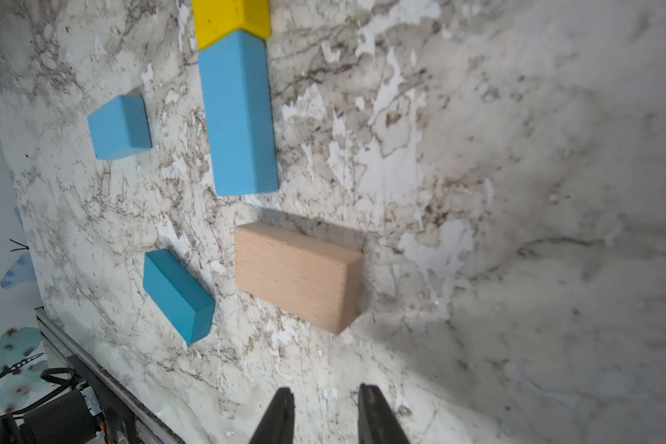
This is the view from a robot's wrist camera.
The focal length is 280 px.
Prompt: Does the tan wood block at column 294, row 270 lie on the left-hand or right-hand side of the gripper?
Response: left

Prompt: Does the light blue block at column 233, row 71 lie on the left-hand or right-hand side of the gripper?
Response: left

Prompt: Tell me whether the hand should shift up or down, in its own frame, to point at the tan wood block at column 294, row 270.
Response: up

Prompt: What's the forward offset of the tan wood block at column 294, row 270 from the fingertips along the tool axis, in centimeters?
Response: 3.5

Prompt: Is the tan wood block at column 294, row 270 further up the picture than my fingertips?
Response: yes

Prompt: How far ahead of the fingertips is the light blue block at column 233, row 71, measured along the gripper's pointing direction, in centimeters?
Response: 6.5

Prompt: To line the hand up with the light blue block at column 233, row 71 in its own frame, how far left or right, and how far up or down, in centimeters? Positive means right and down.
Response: (-3.5, -9.7)

